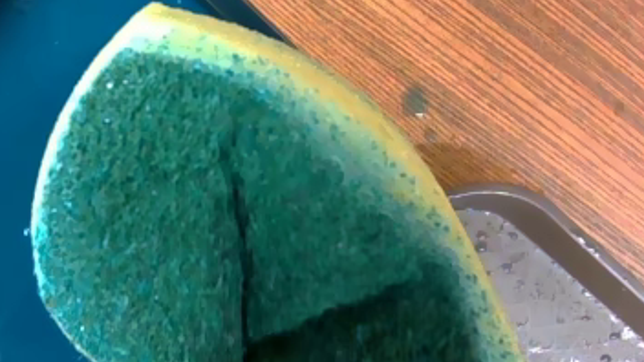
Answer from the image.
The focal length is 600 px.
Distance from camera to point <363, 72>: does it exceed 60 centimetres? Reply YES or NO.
NO

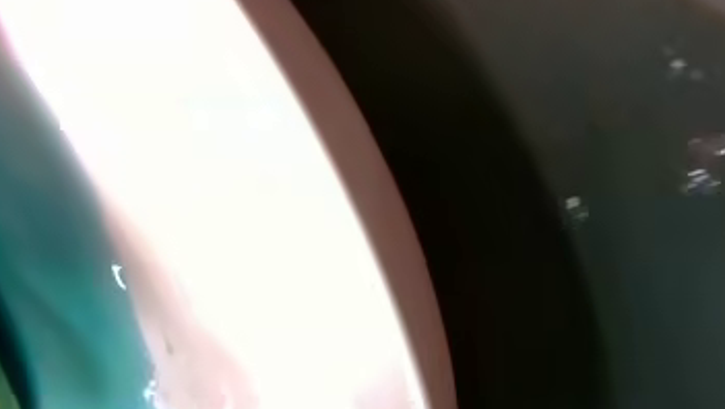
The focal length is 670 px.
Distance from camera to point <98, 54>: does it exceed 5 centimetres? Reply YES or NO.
YES

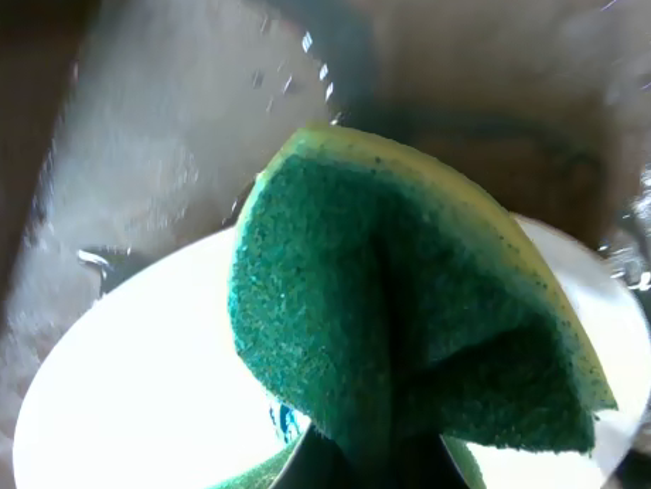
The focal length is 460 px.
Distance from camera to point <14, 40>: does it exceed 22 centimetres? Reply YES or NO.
NO

